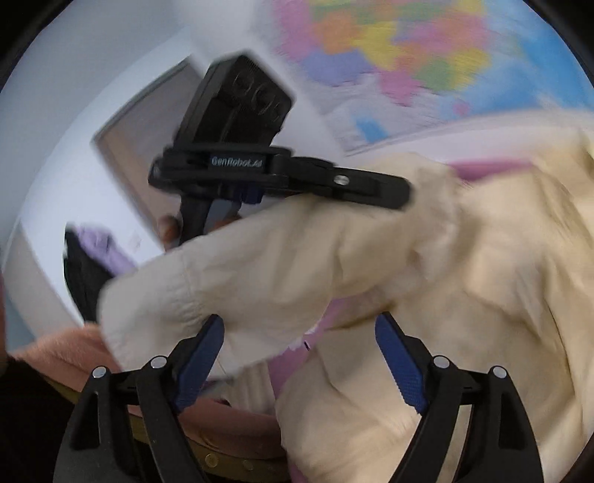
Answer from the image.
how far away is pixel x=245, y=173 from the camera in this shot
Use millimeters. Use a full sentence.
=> From the lens, pixel x=245, y=173 is about 89 mm away.
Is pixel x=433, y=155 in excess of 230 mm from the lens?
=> Yep
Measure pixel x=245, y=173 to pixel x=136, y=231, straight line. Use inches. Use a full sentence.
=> The vector from pixel x=245, y=173 to pixel x=136, y=231 has a length of 65.9 in.
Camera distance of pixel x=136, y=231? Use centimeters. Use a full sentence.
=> Pixel x=136, y=231 sits 131.8 cm from the camera.
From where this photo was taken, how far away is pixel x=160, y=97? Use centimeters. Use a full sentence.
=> The estimated depth of pixel x=160, y=97 from the camera is 105.9 cm.
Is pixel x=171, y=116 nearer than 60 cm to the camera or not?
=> Nope
